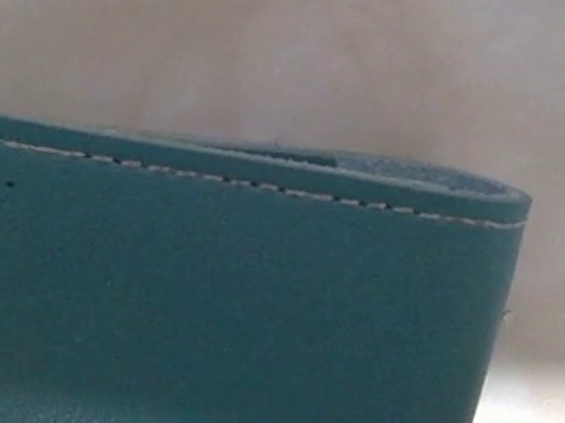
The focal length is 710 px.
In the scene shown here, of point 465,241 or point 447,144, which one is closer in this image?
point 465,241

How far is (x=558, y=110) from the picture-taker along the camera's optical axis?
0.098 m

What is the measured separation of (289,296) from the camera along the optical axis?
0.078 m

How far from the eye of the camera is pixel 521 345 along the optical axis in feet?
0.360

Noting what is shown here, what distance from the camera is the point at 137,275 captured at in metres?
0.077

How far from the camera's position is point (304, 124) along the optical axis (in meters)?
0.094

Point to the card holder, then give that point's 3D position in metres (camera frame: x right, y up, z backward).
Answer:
[205, 350], at (-0.009, -0.016, -0.080)

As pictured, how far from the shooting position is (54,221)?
76 millimetres

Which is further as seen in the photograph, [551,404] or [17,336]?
[551,404]

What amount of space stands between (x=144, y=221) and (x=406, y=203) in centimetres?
2.8

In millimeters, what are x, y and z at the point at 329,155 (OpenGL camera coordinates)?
(6, 7, -93)

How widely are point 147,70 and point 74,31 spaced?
10 millimetres

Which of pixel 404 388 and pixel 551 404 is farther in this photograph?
pixel 551 404

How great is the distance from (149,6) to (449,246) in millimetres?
46

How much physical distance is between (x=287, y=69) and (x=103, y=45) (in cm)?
2.4

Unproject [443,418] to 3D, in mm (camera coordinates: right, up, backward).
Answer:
(19, -24, -83)

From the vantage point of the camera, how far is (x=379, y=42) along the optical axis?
0.300 ft

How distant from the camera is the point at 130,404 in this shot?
0.081 m
